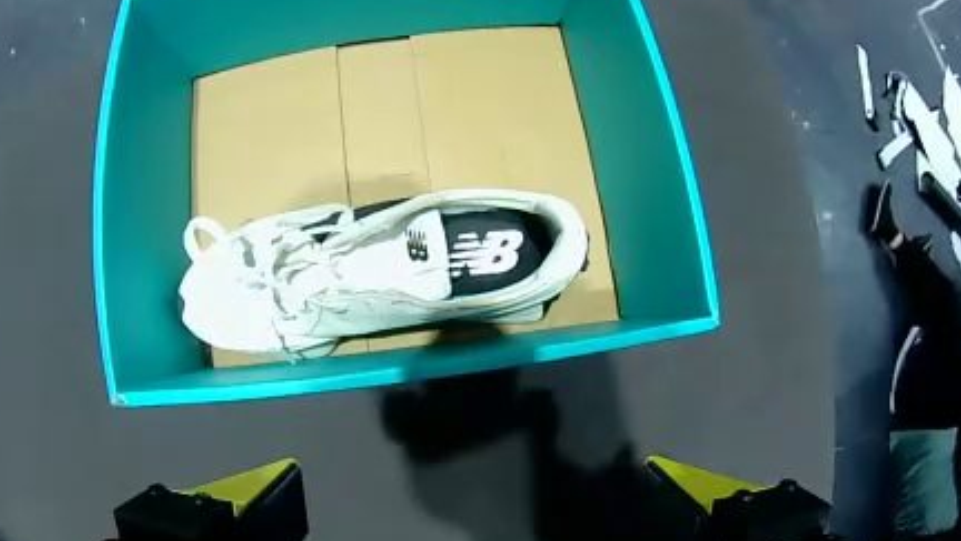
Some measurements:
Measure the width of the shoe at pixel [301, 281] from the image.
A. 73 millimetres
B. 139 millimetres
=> A
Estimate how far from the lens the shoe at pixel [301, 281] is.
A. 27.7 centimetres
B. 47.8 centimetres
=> A
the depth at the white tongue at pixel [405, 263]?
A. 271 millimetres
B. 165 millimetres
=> A
